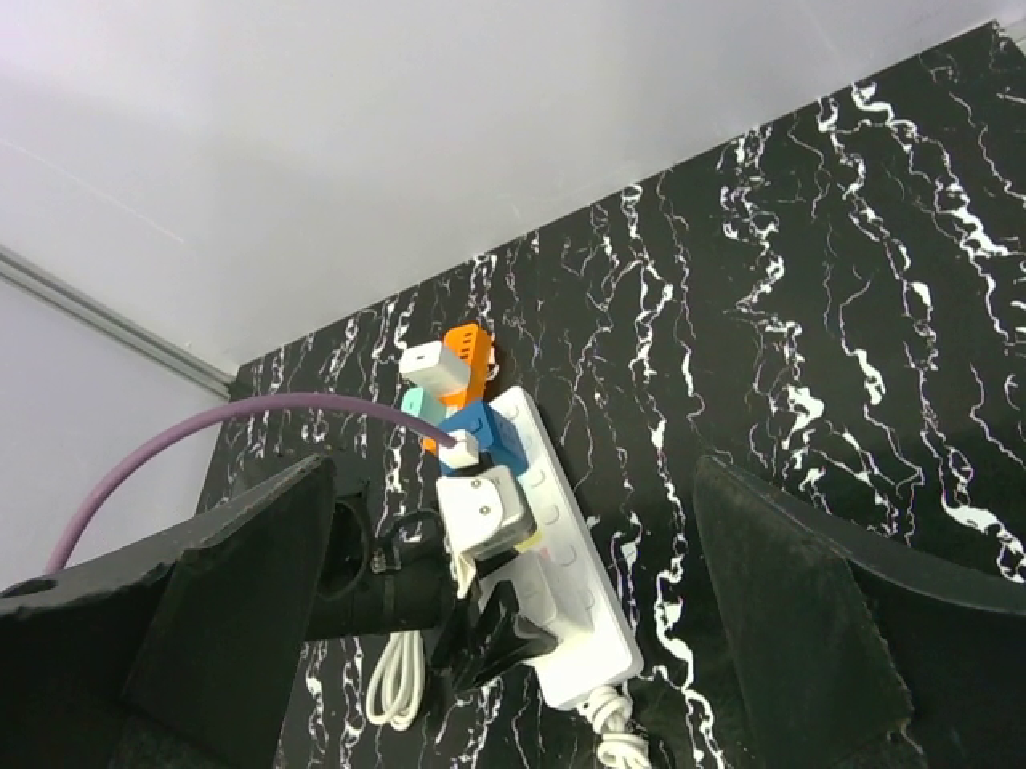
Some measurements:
**Could you estimate how far the white power strip located at (561, 583) is from the camera?
(a) 17 centimeters
(b) 10 centimeters
(c) 49 centimeters
(d) 29 centimeters**
c

**Could you estimate how far the white cube located at (433, 367) is from the camera?
(a) 143 centimeters
(b) 30 centimeters
(c) 14 centimeters
(d) 65 centimeters**
d

**Looking at this picture, how long is the white cube located at (433, 367)?
(a) 4 centimeters
(b) 8 centimeters**
b

**What's the distance between the white cube located at (433, 367) and the white power strip located at (561, 583)?
(a) 27 centimeters
(b) 14 centimeters**
a

